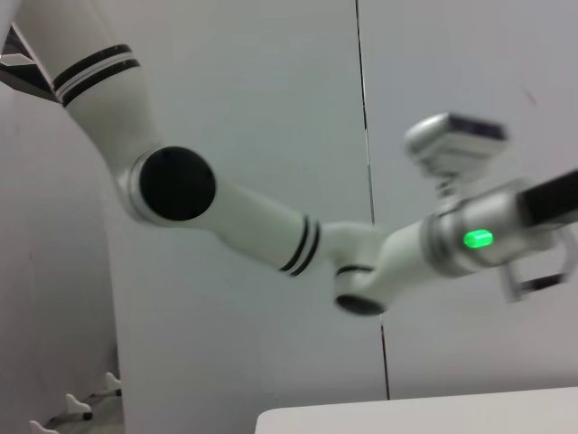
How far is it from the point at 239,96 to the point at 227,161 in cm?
9.8

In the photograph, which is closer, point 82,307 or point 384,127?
point 384,127

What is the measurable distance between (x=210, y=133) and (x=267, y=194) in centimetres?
12.5

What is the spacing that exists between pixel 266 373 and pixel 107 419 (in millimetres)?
2246

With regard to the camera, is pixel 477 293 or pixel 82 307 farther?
pixel 82 307

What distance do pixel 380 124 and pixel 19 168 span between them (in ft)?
7.872

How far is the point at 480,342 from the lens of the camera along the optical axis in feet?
2.612

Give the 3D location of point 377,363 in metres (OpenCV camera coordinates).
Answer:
(0.120, 0.212, 0.806)

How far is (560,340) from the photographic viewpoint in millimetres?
790

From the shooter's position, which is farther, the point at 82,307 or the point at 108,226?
the point at 82,307

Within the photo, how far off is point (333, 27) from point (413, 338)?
47.0cm

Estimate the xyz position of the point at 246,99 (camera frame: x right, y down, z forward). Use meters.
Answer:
(-0.073, -0.178, 0.814)

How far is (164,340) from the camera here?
82.6cm

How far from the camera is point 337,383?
810 mm

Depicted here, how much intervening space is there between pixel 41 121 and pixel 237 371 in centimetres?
236.3

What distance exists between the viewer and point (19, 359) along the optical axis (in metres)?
2.603

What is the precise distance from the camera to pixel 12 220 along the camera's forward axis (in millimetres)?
2635

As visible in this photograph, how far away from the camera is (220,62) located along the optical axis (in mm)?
816

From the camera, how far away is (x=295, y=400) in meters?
0.814

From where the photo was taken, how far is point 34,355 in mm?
2696

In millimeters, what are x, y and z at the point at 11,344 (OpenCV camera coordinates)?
(-1318, 583, 2566)
